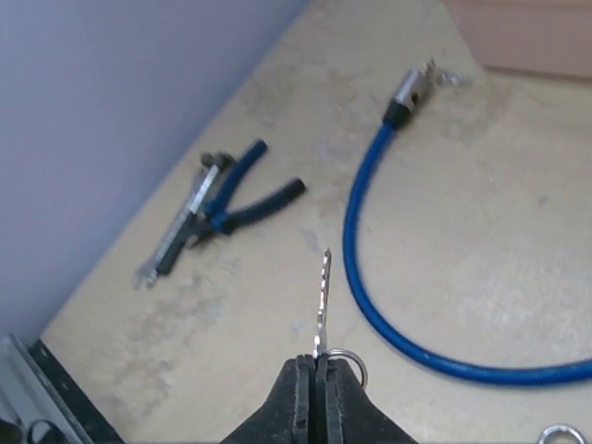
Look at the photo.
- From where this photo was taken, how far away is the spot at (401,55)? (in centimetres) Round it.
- From where the picture was taken, the spot at (401,55) is about 65 cm away.
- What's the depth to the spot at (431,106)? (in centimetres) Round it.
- From where the picture was taken, the spot at (431,106) is about 58 cm away.
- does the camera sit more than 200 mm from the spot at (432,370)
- Yes
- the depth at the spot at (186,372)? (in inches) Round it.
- The spot at (186,372) appears at a camera distance of 21 in.
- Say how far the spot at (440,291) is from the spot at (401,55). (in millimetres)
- The distance from the spot at (440,291) to the spot at (401,55) is 317 mm.
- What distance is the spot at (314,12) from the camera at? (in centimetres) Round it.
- The spot at (314,12) sits 81 cm from the camera.
